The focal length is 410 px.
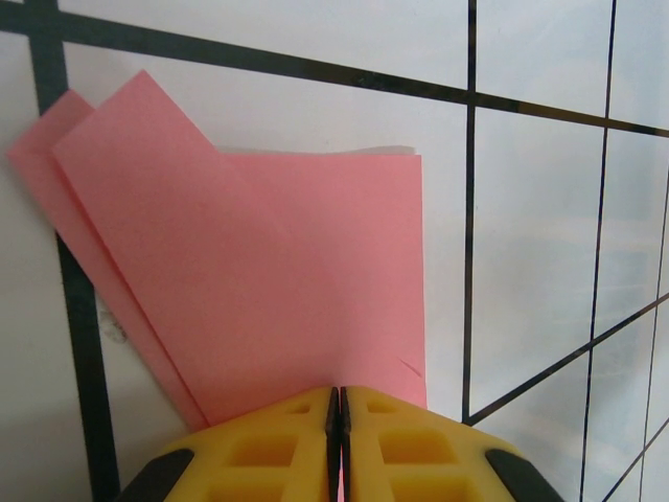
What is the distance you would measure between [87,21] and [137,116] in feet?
0.046

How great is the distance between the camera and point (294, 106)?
0.081 meters

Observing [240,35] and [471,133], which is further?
[471,133]

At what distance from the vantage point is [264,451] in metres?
0.072

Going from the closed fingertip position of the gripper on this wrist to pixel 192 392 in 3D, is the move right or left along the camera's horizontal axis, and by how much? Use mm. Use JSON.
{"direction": "left", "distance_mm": 26}

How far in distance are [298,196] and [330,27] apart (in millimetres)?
36

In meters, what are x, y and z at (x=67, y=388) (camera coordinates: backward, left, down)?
(-0.062, 0.040, 0.020)

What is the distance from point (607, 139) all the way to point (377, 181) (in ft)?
0.467

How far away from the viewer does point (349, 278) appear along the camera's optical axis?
0.307ft

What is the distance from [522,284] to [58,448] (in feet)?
0.452

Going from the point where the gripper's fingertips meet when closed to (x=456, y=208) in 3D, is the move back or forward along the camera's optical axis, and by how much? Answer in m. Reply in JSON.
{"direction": "forward", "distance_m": 0.023}

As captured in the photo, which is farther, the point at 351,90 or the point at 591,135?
the point at 591,135

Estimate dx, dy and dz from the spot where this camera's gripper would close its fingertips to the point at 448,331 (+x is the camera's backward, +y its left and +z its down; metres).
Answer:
(-0.027, -0.033, -0.011)

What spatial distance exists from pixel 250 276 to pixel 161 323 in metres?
0.018

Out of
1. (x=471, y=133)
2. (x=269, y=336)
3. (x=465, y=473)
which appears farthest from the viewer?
(x=471, y=133)

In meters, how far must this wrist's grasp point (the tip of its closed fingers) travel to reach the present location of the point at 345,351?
0.012

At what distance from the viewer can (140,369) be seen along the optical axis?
6.8 cm

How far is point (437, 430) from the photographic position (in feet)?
0.231

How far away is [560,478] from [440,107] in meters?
0.178

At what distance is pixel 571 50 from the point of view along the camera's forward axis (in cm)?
15.0

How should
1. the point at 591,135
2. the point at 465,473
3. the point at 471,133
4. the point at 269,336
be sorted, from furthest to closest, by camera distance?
the point at 591,135, the point at 471,133, the point at 269,336, the point at 465,473

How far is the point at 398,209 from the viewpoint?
0.101m

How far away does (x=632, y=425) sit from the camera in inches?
9.74

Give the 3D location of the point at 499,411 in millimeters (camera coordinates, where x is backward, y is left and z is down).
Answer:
(-145, -59, 56)

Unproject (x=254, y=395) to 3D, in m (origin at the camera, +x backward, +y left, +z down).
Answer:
(-0.081, 0.015, 0.028)

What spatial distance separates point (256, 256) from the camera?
0.079m

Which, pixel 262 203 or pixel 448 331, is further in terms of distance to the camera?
pixel 448 331
